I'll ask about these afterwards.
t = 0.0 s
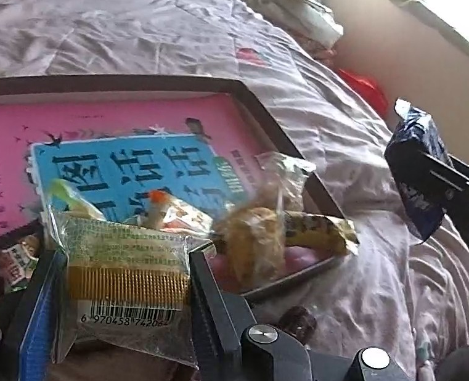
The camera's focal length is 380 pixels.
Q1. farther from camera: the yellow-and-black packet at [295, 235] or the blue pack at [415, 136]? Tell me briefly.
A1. Looks like the yellow-and-black packet.

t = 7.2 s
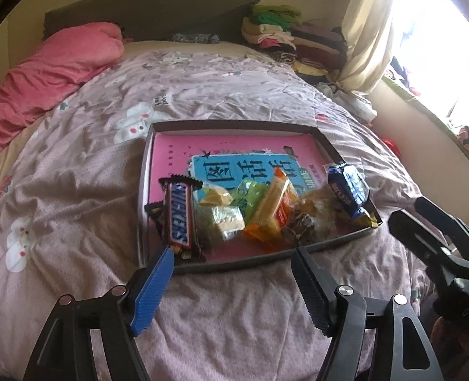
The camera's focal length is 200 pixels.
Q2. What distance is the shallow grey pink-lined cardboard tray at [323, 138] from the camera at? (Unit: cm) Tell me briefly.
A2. Estimated at 34.1cm.

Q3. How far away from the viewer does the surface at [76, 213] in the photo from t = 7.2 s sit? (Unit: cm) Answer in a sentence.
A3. I'd estimate 19.0cm.

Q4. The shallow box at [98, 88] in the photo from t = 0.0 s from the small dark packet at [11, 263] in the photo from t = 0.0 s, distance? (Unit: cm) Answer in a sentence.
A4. It comes to 20.2cm.

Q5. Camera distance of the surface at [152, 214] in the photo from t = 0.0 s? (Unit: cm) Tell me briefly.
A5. Maybe 24.4cm.

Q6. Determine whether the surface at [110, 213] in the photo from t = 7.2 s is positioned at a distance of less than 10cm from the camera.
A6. nope

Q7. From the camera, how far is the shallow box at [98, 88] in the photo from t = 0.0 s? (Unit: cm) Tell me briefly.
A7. Close to 32.6cm.

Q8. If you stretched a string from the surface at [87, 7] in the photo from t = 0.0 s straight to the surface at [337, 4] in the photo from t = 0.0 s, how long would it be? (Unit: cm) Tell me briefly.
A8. Best guess: 162.4cm.

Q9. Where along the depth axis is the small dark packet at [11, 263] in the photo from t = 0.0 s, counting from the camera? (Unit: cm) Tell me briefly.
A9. Roughly 17.7cm.

